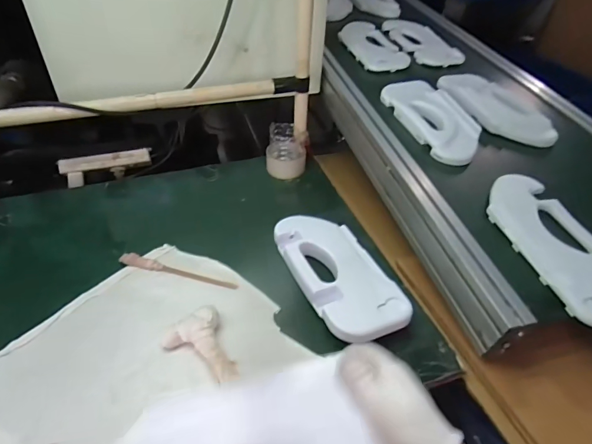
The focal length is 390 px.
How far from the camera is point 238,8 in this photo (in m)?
0.732

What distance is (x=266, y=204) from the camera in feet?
2.511

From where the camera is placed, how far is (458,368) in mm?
513

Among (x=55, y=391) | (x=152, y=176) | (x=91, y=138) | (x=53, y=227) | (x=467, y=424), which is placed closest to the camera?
(x=55, y=391)

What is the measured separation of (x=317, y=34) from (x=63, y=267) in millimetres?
681

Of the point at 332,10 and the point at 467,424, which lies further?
the point at 332,10

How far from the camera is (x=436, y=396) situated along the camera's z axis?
584mm

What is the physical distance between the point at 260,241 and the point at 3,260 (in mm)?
432

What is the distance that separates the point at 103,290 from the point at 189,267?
134 millimetres

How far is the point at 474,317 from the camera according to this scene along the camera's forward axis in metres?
0.522

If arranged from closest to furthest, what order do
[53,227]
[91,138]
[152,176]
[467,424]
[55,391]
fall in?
[55,391]
[467,424]
[53,227]
[152,176]
[91,138]

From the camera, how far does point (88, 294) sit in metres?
0.586

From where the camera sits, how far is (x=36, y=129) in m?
1.003

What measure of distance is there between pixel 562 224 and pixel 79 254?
771 millimetres

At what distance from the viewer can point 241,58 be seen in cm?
79.4

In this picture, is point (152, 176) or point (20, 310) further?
point (152, 176)

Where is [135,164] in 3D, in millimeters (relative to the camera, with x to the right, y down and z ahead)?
(-377, -135, 894)

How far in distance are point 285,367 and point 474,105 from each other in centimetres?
62.9

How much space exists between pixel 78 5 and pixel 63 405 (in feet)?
2.234

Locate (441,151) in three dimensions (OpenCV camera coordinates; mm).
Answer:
(257, -126, 694)

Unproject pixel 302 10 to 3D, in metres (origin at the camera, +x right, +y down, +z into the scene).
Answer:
(0.011, -0.388, 0.709)

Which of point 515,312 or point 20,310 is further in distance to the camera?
point 20,310

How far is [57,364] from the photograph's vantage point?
50.3 centimetres
